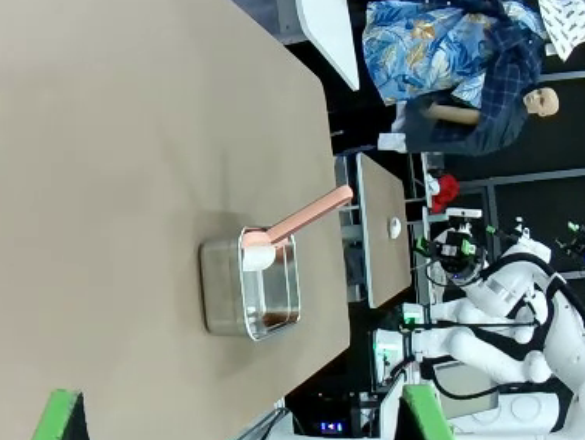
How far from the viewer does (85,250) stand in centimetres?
43.2

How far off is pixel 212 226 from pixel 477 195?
13.974 ft

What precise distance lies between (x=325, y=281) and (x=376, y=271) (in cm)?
117.5

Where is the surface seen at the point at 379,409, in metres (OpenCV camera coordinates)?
(0.352, 0.734, 2.096)

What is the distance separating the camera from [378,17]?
2001mm

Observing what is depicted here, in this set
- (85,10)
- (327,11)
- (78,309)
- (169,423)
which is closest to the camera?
(78,309)

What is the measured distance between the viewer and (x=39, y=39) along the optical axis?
1.305 feet

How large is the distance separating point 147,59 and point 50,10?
0.487 ft

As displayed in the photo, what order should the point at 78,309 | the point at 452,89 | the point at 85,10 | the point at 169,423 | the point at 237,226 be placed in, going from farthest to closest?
the point at 452,89 → the point at 237,226 → the point at 169,423 → the point at 85,10 → the point at 78,309

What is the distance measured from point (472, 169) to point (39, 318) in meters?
4.602

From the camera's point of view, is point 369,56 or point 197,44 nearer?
point 197,44

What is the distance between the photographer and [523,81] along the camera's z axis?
180.3 centimetres

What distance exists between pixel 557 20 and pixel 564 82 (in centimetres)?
294.3

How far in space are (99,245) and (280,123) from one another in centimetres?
53.5

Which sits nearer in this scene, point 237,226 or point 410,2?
point 237,226

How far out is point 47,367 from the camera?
0.371 meters

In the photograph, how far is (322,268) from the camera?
1054 mm

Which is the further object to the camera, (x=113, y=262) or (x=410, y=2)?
(x=410, y=2)

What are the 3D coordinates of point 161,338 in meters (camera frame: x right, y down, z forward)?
(-0.124, 0.113, 0.520)

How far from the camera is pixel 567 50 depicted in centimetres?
182.8

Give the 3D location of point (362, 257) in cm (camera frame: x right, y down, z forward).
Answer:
(26.7, 14.1, 211.1)

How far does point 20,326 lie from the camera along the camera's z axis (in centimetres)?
35.2

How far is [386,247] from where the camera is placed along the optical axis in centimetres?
244.6
